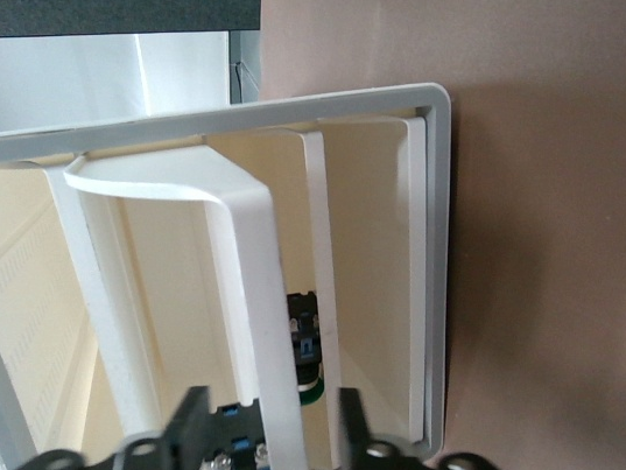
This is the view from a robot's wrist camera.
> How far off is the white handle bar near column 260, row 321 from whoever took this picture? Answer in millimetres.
124 mm
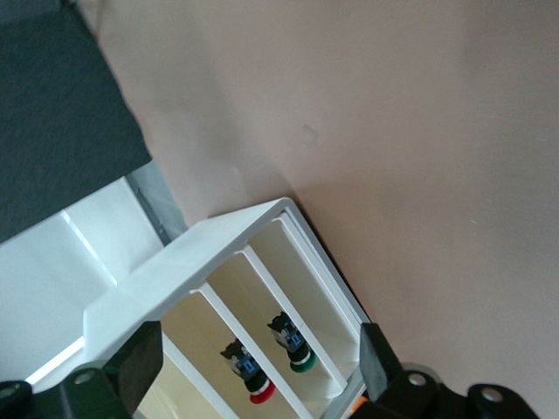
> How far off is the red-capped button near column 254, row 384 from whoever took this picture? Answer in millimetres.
426 mm
